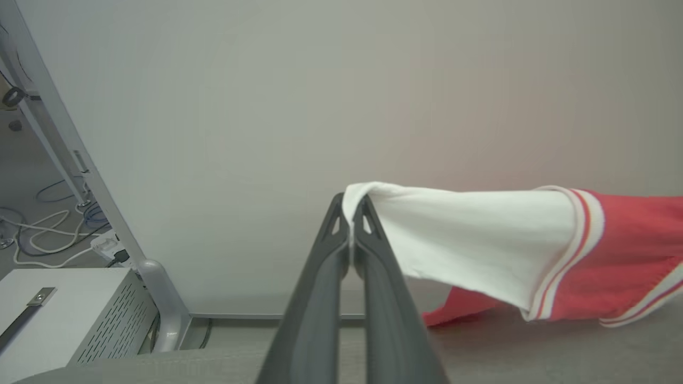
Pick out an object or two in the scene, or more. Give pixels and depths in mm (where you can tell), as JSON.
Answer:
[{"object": "garment", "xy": [624, 256]}, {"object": "plain wall", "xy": [266, 106], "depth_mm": 299}, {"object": "vented grey box", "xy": [64, 314], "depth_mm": 430}]

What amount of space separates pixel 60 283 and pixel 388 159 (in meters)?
0.67

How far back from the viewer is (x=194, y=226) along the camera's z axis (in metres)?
0.40

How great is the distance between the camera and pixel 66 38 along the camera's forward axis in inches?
10.05

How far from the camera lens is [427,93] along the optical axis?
29.3 centimetres

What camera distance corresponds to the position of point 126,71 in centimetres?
27.6

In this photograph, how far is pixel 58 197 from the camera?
999 mm

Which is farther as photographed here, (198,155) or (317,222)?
(317,222)

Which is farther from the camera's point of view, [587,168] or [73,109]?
[587,168]

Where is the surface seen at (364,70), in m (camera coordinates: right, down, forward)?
(0.026, -0.121, 0.279)

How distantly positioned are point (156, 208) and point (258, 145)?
19.8 cm

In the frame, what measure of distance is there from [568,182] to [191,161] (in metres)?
0.52

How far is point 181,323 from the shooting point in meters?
0.52

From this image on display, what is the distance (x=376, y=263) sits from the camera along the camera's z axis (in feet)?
0.24

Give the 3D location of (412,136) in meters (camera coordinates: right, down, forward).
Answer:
(0.089, -0.057, 0.322)

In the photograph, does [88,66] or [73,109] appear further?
[73,109]

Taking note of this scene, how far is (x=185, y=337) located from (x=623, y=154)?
806 mm

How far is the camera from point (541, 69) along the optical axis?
0.917 ft
